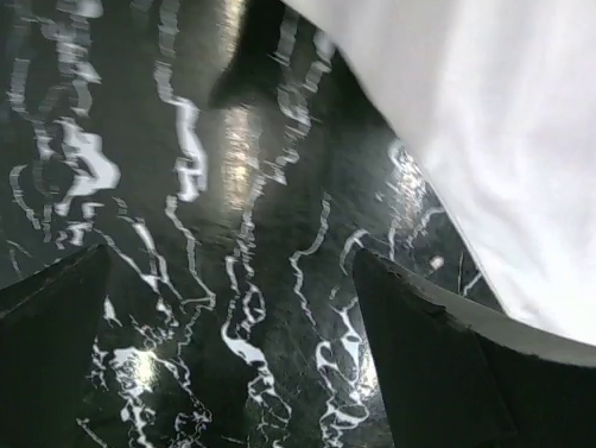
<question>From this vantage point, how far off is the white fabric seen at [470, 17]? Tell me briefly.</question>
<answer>The z-distance from the camera to the white fabric seen at [470, 17] is 16.2 cm.</answer>
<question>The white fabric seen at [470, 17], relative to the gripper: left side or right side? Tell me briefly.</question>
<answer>Measured against the claw, the white fabric seen at [470, 17] lies right.</answer>
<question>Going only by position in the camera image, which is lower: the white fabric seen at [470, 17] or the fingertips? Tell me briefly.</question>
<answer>In the camera image, the fingertips appear lower than the white fabric seen at [470, 17].</answer>
